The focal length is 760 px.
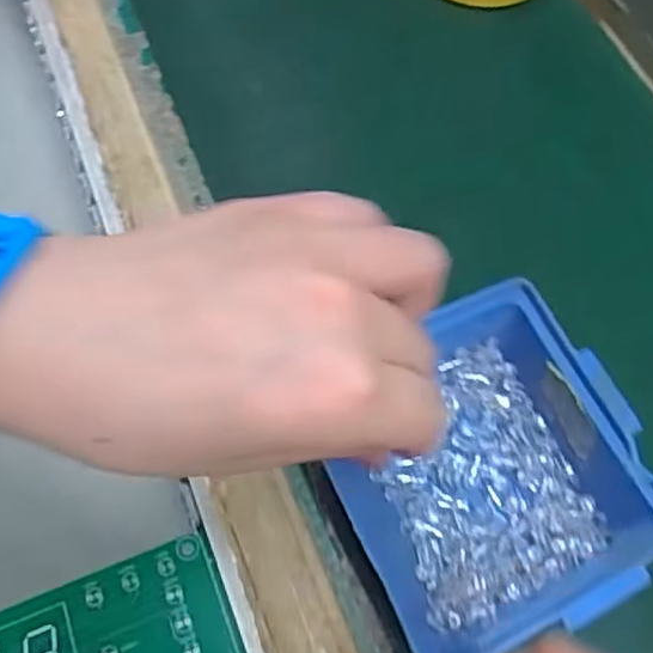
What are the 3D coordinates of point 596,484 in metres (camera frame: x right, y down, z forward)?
(0.099, 0.058, 0.282)

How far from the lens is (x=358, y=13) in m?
0.401

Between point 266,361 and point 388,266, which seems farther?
point 388,266

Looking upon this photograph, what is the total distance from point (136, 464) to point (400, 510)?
119 mm

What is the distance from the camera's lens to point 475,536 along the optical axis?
0.909ft

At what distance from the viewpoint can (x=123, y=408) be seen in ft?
0.585

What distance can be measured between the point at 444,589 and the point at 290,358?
0.129 meters

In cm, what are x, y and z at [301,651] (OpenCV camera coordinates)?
(-0.8, 10.9, 26.2)

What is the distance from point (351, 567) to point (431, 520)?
3.3 cm

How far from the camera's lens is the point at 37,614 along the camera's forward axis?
0.271 m

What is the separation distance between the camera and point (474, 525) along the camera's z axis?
27.9cm

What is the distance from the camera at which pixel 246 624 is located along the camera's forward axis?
270mm

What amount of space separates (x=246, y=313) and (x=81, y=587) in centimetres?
15.0

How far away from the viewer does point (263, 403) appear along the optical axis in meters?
0.180

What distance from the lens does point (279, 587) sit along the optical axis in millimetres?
270

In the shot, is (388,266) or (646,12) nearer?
(388,266)

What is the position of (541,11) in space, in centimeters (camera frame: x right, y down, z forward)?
(11.6, -17.0, 39.8)

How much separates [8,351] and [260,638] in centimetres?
14.5

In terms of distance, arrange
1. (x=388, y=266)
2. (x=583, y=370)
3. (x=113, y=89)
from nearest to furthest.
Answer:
(x=388, y=266) < (x=583, y=370) < (x=113, y=89)

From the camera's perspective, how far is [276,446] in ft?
0.630

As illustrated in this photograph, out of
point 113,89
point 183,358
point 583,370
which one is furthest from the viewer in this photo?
point 113,89

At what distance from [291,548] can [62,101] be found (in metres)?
0.236

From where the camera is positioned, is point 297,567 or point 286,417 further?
point 297,567
